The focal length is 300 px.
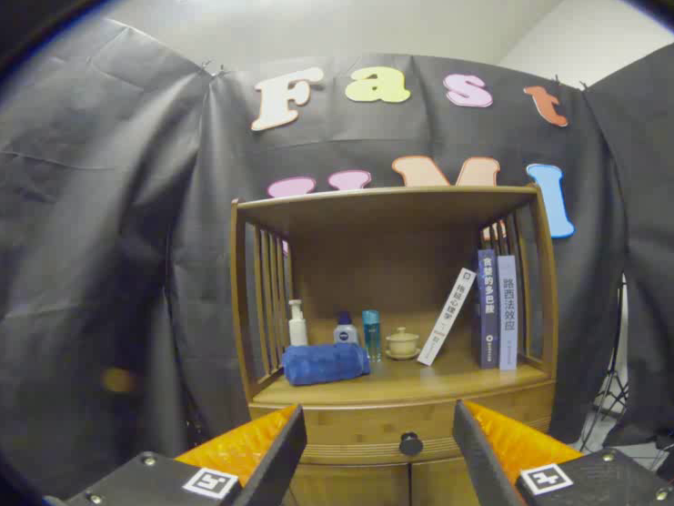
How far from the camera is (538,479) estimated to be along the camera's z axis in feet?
0.147

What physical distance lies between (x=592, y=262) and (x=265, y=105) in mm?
1345

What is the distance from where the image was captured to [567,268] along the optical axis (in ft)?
2.550

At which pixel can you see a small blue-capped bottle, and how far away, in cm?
[344, 329], 73.3 cm

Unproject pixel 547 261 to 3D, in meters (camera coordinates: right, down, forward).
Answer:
(0.360, 0.004, 0.425)

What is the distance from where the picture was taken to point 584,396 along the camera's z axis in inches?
28.94

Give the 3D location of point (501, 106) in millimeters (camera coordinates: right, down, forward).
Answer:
(595, -696, 902)

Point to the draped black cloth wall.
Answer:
(67, 255)

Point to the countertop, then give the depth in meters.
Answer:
[431, 378], 0.494 meters

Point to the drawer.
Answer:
(386, 428)

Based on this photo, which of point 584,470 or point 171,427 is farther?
point 171,427

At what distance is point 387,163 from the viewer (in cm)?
87.0

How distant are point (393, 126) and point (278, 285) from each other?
674mm

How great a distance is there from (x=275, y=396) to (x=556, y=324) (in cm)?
52.1

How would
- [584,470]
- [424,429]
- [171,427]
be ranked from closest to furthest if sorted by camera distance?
1. [584,470]
2. [424,429]
3. [171,427]

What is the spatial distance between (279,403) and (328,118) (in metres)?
0.952

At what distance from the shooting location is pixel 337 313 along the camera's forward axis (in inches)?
31.42

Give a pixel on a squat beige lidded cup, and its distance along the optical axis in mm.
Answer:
(402, 343), 656 mm

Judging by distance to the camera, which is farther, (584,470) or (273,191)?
(273,191)

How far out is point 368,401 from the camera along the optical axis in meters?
0.421

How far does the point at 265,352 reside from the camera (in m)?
0.563

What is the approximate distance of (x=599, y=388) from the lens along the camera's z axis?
74.2 cm
